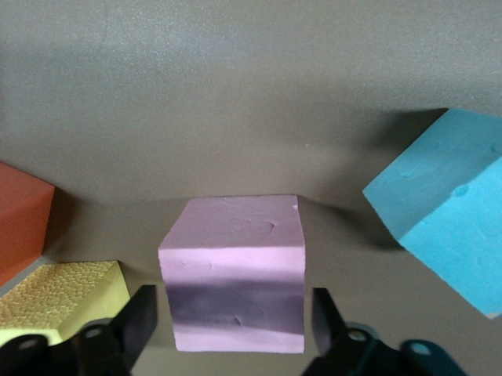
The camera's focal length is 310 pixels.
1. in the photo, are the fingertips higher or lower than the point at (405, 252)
The fingertips are lower in the photo.
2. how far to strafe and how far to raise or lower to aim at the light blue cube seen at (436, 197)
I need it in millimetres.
Before approaching the light blue cube seen at (436, 197), the arm must first move 82 millimetres to the right and 63 millimetres up.
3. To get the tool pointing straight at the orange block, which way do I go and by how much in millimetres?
To face the orange block head-on, the hand should translate 121 millimetres to the left and 59 millimetres up.
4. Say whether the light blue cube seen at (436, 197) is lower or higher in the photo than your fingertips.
The light blue cube seen at (436, 197) is higher in the photo.
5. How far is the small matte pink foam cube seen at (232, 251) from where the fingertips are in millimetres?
Distance from the fingertips to the small matte pink foam cube seen at (232, 251): 52 millimetres.
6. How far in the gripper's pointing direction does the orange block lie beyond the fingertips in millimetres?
To be level with the orange block, the gripper must still advance 15 millimetres.
